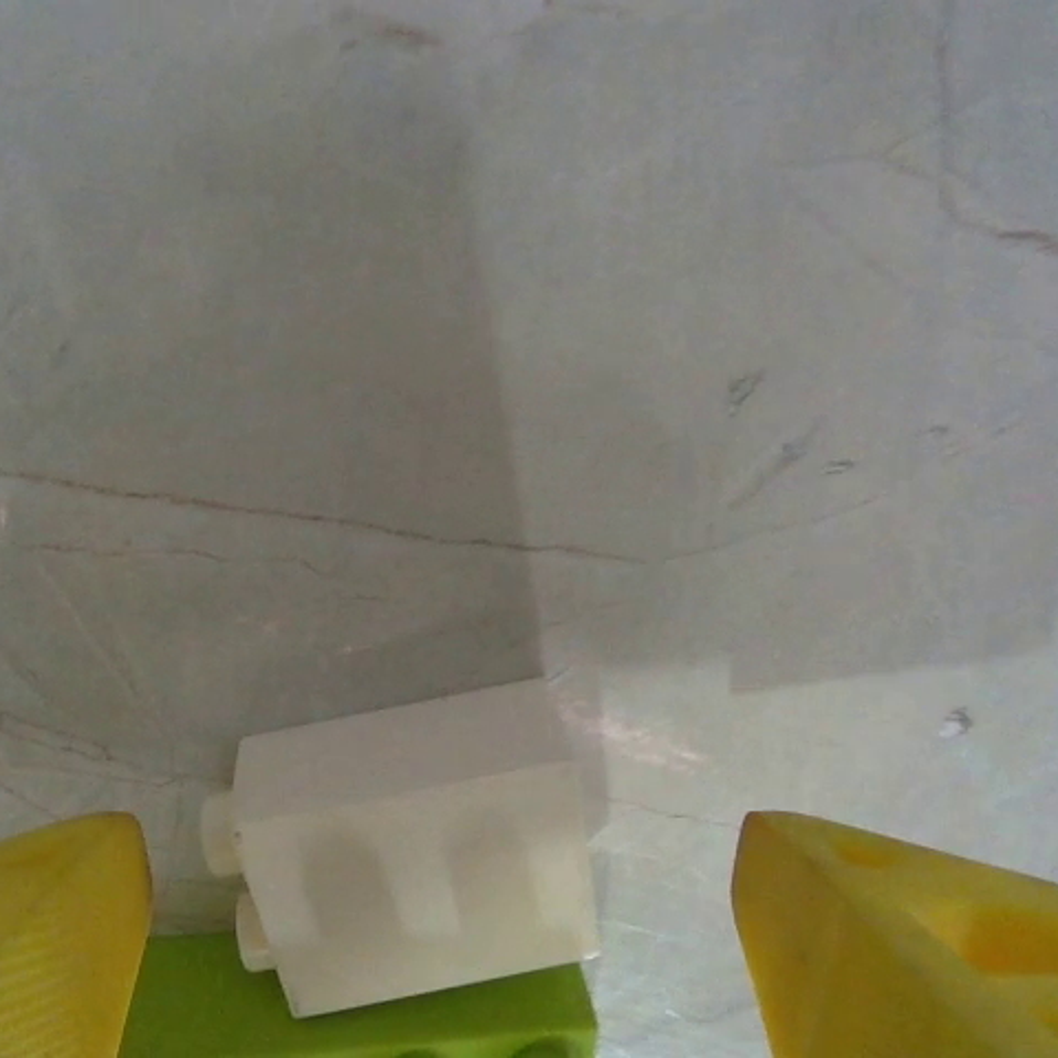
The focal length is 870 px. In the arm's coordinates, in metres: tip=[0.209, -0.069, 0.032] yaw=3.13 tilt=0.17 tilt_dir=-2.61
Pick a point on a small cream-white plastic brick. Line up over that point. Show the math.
Small cream-white plastic brick: at (413, 871)
Spot straight below the gripper: (437, 846)
Gap right in the picture ~ -0.003 m
Gap up in the picture ~ -0.003 m
Picture right, in the arm's axes = (cos(yaw), sin(yaw)) = (cos(3.13), sin(3.13)) = (-1.000, 0.012)
Picture up, in the arm's axes = (-sin(yaw), cos(yaw)) = (-0.012, -1.000)
Move = gap right * picture right + gap up * picture up = -0.003 * (-1.000, 0.012) + (-0.003) * (-0.012, -1.000) = (0.003, 0.003) m
Target = tip + move = (0.209, -0.069) + (0.003, 0.003) = (0.212, -0.066) m
Length of the move = sqrt(0.003**2 + 0.003**2) = 0.004 m
Lined up to begin with (within 0.02 m)? 0.004 < 0.02, so yes
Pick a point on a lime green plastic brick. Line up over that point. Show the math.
Lime green plastic brick: at (382, 1012)
Spot straight below the gripper: (437, 846)
Gap right in the picture ~ -0.007 m
Gap up in the picture ~ -0.026 m
Picture right, in the arm's axes = (cos(yaw), sin(yaw)) = (cos(3.13), sin(3.13)) = (-1.000, 0.012)
Picture up, in the arm's axes = (-sin(yaw), cos(yaw)) = (-0.012, -1.000)
Move = gap right * picture right + gap up * picture up = -0.007 * (-1.000, 0.012) + (-0.026) * (-0.012, -1.000) = (0.007, 0.026) m
Target = tip + move = (0.209, -0.069) + (0.007, 0.026) = (0.216, -0.043) m
Length of the move = sqrt(0.007**2 + 0.026**2) = 0.027 m
Lined up to begin with (within 0.02 m)? 0.027 >= 0.02, so no
